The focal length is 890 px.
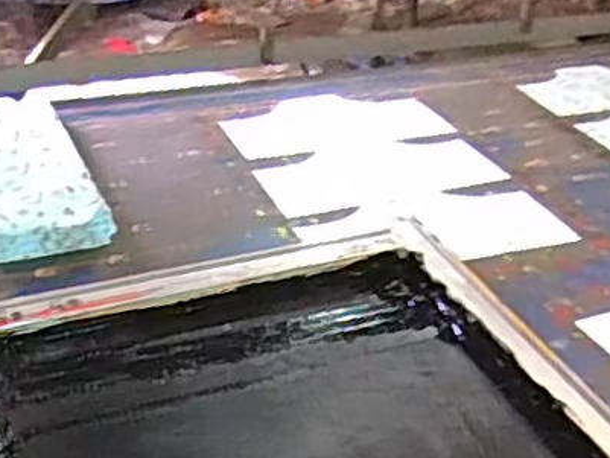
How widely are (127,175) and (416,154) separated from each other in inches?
15.29

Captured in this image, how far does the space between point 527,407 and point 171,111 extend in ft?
2.33

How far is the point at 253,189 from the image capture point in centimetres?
110.0

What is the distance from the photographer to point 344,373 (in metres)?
0.82

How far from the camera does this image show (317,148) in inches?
47.79

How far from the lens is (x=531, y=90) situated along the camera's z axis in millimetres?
1541

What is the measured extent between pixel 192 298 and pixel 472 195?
0.43 m

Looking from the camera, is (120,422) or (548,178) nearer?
(120,422)

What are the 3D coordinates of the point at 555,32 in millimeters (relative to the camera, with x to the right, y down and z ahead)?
(523, -410, 1882)

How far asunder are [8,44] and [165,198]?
4.150 feet

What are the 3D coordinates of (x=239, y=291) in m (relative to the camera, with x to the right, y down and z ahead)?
(-0.066, 0.062, 0.886)

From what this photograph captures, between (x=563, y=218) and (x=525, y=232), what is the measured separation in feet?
0.19

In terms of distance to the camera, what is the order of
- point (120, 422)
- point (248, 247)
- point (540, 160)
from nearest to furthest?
point (120, 422)
point (248, 247)
point (540, 160)

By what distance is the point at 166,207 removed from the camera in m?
1.04

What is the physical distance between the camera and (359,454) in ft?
2.42

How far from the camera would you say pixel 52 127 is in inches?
45.18

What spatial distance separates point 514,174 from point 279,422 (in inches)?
22.90

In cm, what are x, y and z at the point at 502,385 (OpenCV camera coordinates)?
(17.4, 13.8, 79.0)

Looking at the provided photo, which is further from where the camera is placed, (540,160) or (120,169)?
(540,160)

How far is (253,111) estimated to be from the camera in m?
1.30

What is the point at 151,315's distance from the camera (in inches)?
33.32

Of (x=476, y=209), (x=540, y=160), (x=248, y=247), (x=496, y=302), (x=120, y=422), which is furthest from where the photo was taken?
(x=540, y=160)

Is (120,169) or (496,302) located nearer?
(496,302)
